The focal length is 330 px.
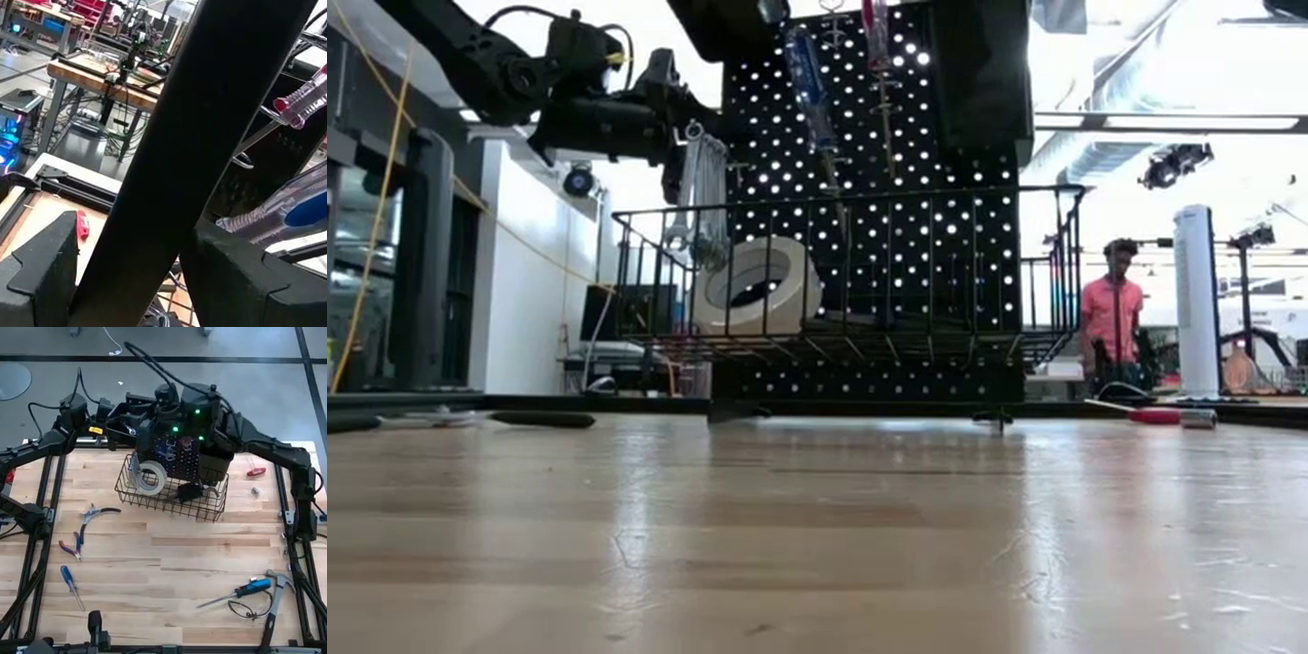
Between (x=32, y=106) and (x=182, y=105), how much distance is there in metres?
1.954

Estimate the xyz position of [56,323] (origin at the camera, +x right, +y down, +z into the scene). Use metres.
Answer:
(-0.024, 0.037, 0.072)

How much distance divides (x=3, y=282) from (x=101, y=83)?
1.748 m

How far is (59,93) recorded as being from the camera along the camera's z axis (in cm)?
173.3

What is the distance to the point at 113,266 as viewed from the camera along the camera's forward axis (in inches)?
3.68

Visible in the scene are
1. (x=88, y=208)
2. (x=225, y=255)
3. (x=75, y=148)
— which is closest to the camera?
(x=225, y=255)

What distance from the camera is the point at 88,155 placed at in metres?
2.526

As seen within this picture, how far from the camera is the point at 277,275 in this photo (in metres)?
0.069

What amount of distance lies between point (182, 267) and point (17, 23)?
15.500ft

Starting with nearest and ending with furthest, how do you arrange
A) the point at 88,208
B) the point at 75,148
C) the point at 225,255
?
the point at 225,255 → the point at 88,208 → the point at 75,148

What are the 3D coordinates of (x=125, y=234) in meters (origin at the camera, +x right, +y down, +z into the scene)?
(-0.011, 0.019, 0.091)

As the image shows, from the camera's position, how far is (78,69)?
70.12 inches

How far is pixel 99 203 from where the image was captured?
683 millimetres

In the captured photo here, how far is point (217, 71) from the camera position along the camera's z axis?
8.0cm

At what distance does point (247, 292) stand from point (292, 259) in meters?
0.703

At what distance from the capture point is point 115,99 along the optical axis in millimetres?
1766

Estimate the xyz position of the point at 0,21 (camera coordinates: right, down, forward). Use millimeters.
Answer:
(-2027, -1780, 3874)

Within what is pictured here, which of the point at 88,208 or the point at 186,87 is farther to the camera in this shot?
the point at 88,208

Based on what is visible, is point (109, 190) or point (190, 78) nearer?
point (190, 78)

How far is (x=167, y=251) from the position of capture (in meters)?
0.093

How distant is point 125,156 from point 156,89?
999 mm

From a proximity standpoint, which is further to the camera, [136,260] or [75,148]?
[75,148]

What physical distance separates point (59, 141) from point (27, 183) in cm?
175.2
